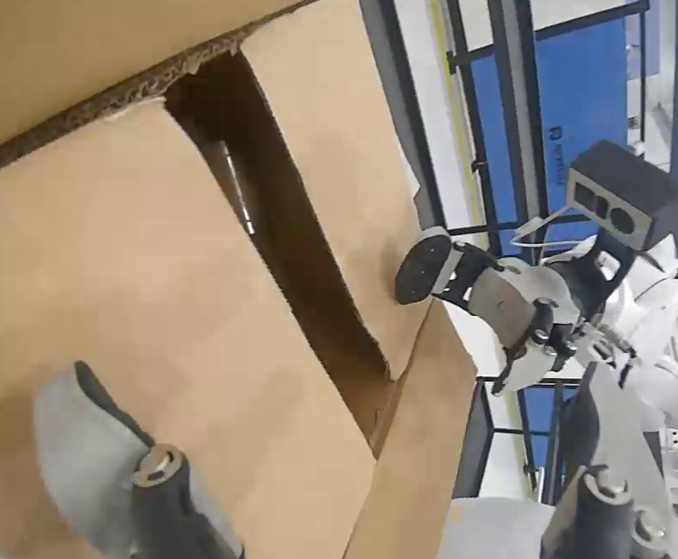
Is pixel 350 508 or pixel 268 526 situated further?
pixel 350 508

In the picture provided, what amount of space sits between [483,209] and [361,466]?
10.726 ft

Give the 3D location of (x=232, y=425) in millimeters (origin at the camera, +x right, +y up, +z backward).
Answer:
(-43, -58, -162)

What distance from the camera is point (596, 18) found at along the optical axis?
225.6cm

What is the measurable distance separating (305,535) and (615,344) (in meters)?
0.269

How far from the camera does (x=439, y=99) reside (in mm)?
2766

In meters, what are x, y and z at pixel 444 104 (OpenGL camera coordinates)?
(0.699, 1.154, -2.823)

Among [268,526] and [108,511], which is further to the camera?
[268,526]

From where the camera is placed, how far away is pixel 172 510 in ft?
0.237

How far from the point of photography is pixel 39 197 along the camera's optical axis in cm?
12.1

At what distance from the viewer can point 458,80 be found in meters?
2.894

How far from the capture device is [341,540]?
210 mm

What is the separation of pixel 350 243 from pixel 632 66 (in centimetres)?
289.7

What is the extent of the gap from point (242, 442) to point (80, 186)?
10.6cm

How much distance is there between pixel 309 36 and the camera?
239 mm

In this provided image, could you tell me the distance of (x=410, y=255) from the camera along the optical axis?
286mm

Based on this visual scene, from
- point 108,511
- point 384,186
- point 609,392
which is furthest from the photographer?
point 384,186

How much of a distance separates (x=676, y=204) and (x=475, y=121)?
3012mm

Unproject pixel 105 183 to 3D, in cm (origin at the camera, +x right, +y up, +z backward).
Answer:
(-7.0, 2.8, -13.5)

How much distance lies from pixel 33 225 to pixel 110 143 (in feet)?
0.116

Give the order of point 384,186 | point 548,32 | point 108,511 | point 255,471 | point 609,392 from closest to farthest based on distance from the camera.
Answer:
point 108,511 < point 609,392 < point 255,471 < point 384,186 < point 548,32

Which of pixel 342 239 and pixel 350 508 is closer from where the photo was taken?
pixel 350 508

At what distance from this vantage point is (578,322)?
27.9 cm
